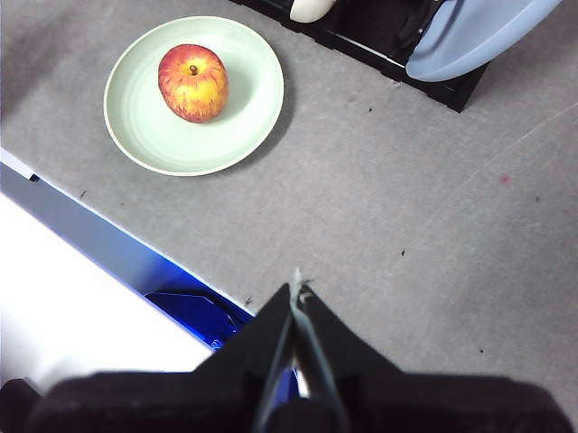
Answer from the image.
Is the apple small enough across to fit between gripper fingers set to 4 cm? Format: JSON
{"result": false}

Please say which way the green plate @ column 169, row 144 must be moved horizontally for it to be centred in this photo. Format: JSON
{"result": "right"}

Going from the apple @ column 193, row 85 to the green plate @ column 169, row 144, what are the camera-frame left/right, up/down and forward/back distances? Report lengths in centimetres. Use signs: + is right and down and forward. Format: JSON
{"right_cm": -4.0, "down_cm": 4.9, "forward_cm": 5.3}

